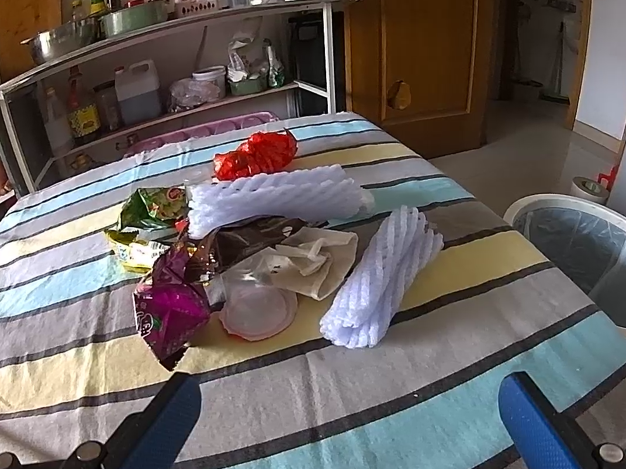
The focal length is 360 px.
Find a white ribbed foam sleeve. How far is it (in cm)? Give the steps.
Position in the image: (383, 275)
Edge pixels: (357, 264), (403, 295)
Span in pixels = sqrt((403 - 357)**2 + (295 - 264)**2) = 55 px
Real span ~ 3.2 cm
Distance from the camera = focal length * real span / span in pixels = 360 * 3.2 / 55 = 20.9 cm
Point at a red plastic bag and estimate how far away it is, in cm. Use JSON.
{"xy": [254, 156], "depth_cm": 30.7}
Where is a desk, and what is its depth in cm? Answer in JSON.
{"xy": [295, 430], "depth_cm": 16.0}
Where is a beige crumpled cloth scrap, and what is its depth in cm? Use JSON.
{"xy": [321, 258], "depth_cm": 20.1}
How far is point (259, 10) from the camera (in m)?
0.84
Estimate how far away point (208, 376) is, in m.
0.18
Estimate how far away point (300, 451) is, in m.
0.15
